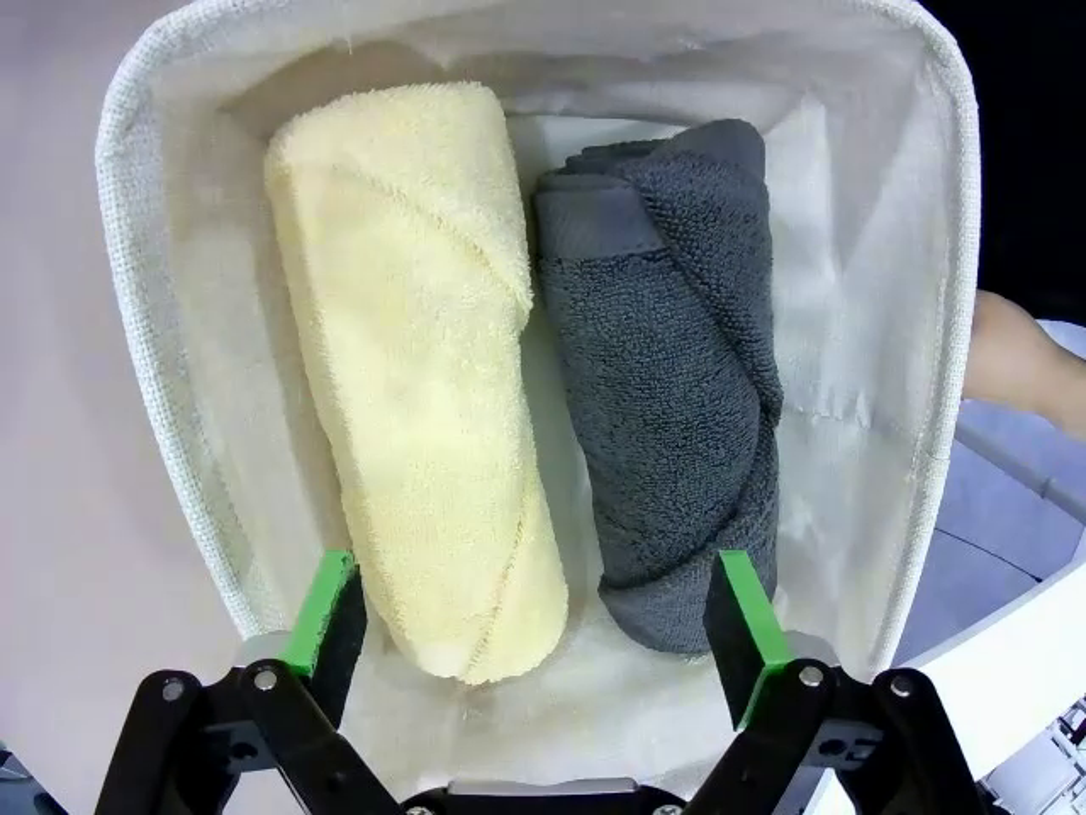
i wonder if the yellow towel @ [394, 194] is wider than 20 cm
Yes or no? No
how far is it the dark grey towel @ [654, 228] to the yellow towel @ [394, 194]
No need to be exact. 7 cm
